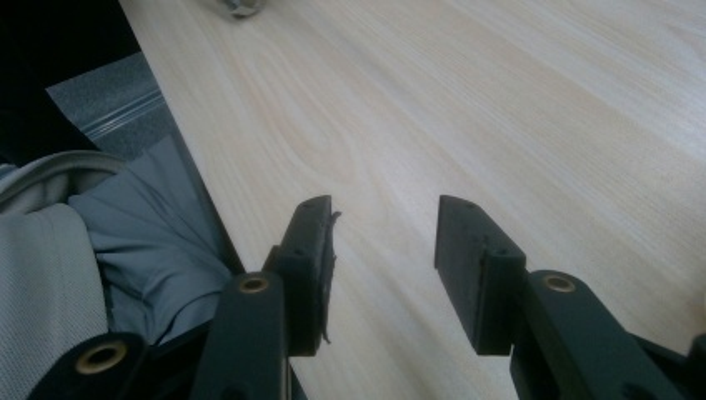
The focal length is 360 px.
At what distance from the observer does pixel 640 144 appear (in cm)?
16.6

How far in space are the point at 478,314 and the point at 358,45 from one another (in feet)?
0.666

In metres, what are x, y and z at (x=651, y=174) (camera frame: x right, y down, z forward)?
(0.132, -0.011, 0.158)

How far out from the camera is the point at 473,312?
0.075 m

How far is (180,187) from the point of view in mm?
270

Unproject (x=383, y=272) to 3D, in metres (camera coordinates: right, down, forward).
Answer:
(0.013, 0.031, 0.153)

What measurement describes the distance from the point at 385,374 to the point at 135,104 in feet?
4.502

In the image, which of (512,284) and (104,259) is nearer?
(512,284)

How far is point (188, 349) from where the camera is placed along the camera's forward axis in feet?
0.207

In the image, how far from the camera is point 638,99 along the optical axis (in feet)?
0.590

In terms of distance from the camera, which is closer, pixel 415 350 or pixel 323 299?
pixel 323 299

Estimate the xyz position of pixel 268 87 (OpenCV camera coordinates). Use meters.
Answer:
(-0.052, -0.070, 0.226)

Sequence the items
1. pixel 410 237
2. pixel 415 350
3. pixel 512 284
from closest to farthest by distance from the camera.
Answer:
pixel 512 284 < pixel 415 350 < pixel 410 237

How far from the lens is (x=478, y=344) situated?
7.6 cm

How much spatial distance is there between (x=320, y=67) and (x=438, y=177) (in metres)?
0.110

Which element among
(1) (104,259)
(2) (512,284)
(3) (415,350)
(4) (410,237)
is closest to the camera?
(2) (512,284)

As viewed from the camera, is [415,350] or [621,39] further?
[621,39]

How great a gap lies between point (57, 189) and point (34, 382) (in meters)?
0.216

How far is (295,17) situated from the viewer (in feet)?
0.859

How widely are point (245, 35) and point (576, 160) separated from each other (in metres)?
0.226

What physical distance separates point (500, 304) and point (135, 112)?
1.388 m

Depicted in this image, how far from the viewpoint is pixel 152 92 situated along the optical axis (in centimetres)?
123.8

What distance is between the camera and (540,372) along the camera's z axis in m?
0.062
